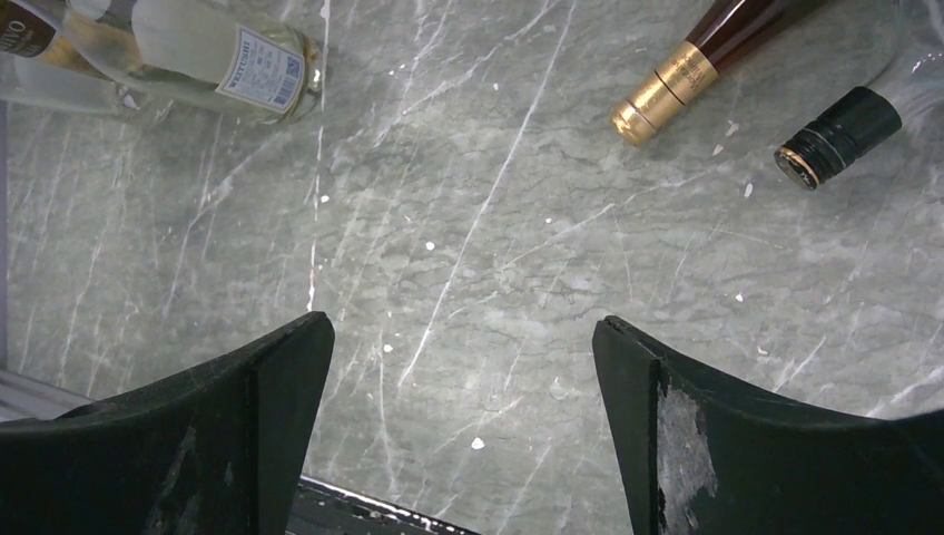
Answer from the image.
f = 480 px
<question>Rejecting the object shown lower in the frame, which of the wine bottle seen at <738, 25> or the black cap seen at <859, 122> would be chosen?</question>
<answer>the wine bottle</answer>
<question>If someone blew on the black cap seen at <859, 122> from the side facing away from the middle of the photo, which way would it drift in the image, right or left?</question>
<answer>left</answer>
